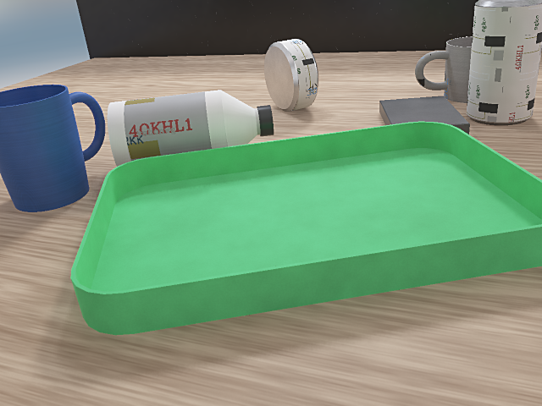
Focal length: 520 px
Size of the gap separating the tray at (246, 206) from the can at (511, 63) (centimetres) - 8.9 cm
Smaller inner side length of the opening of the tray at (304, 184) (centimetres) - 20.6 cm
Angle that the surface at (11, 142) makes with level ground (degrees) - 88 degrees
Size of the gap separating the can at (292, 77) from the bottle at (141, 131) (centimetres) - 10.1 cm
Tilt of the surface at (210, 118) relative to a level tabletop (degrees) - 60 degrees
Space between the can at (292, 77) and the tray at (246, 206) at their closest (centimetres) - 14.7 cm
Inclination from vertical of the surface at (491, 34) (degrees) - 0 degrees
